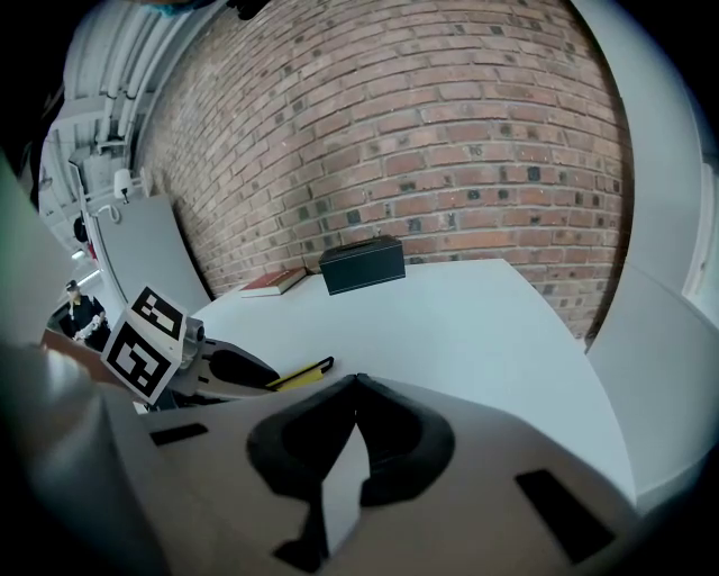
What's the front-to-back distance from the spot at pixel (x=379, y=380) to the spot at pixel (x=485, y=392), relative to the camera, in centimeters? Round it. 4 cm
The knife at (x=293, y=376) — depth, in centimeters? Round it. 20 cm
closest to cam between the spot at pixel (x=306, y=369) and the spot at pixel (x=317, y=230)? The spot at pixel (x=306, y=369)
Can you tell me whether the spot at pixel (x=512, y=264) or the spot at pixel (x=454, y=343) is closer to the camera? The spot at pixel (x=454, y=343)
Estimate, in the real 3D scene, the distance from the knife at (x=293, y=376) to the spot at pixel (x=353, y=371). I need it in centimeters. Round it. 8 cm
